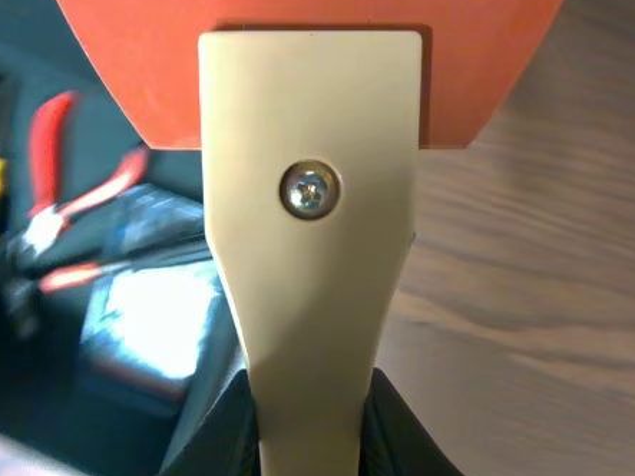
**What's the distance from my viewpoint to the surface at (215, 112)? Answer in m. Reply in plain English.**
About 0.065 m from the camera.

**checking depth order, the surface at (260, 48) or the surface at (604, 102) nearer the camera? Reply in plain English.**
The surface at (260, 48) is in front.

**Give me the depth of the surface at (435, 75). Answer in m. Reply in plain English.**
0.068 m.

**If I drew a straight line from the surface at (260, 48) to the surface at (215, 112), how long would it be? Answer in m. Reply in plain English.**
Roughly 0.011 m.

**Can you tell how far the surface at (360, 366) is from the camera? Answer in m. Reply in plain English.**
It's about 0.076 m away.

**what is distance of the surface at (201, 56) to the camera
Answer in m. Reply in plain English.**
0.064 m, roughly.

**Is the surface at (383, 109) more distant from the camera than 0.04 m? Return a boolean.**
true

